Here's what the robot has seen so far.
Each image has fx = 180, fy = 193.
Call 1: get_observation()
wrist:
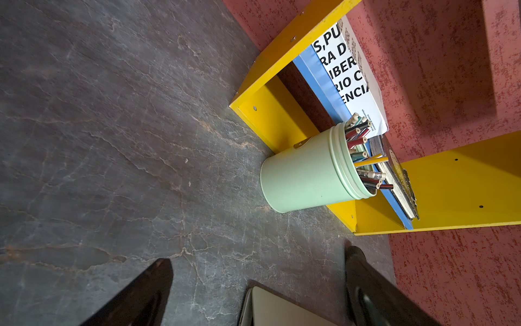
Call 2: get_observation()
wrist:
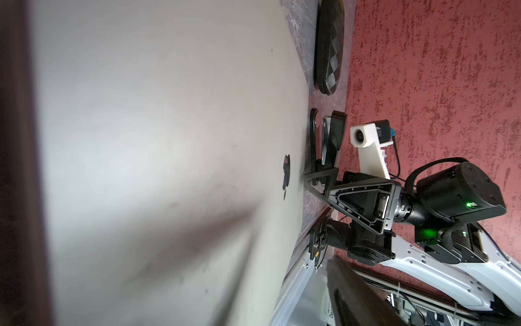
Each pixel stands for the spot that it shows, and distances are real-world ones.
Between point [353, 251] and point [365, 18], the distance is 77.4 cm.
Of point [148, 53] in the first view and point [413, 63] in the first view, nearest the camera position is point [148, 53] in the first view.
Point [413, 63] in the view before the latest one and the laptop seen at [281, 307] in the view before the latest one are 56.5 cm apart.
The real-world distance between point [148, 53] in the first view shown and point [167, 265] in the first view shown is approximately 26.6 cm.
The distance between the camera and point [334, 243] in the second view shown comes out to 44.5 cm.
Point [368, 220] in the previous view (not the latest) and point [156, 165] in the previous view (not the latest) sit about 57.3 cm from each other.
